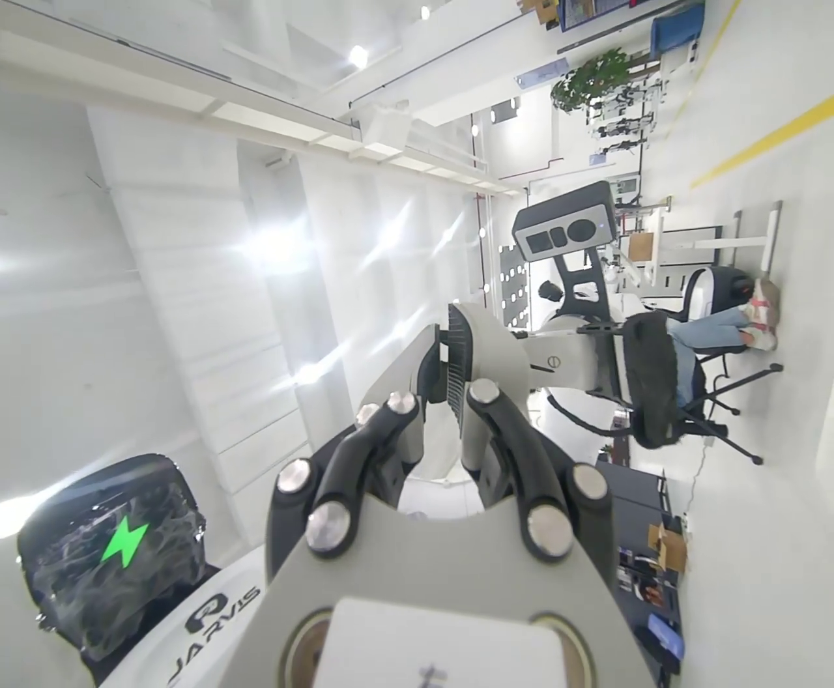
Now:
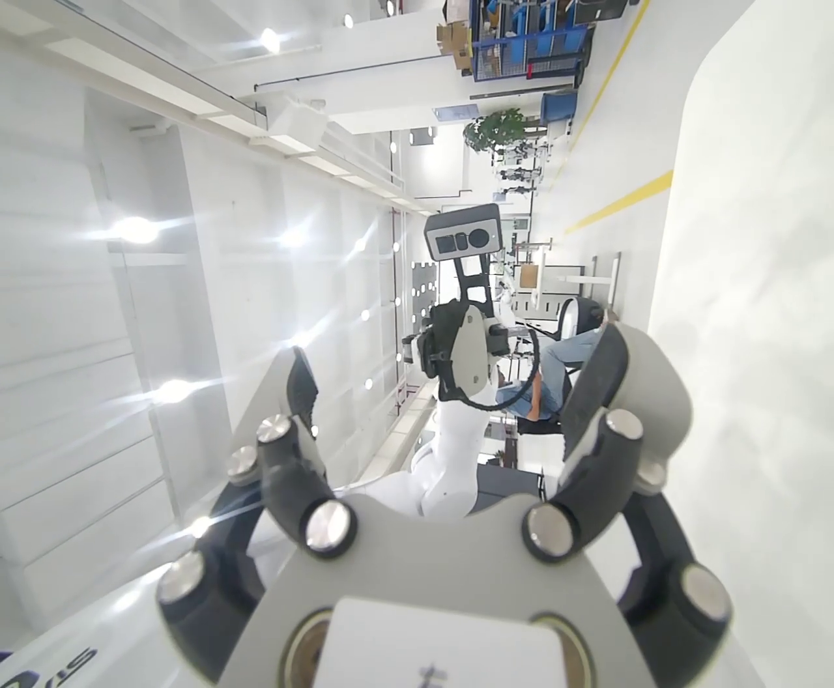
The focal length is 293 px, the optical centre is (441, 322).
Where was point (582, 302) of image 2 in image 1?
[719, 273]
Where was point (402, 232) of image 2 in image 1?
[488, 218]
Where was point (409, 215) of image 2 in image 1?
[494, 198]
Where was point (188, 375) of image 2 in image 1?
[318, 361]
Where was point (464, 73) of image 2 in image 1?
[549, 26]
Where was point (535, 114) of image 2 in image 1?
[643, 49]
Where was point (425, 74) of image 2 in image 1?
[505, 41]
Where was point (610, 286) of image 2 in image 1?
[765, 248]
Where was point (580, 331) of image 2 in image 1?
[717, 309]
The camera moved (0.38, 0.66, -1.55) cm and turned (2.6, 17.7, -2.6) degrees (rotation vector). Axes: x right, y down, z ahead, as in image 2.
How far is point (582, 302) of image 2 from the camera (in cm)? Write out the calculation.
Match in image 1: (719, 273)
Lens distortion: small
Without the rotation = (719, 273) rotated by (-2.6, -17.7, 2.6) degrees = (583, 303)
Disparity in x = 583 - 582 = 1 px, too small to triangulate
Estimated depth ≈ 270.9 cm
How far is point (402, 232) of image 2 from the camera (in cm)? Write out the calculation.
Match in image 1: (488, 218)
Lens distortion: small
Without the rotation = (488, 218) rotated by (-2.6, -17.7, 2.6) degrees = (401, 233)
Disparity in x = 401 - 402 = -1 px, too small to triangulate
Estimated depth ≈ 778.2 cm
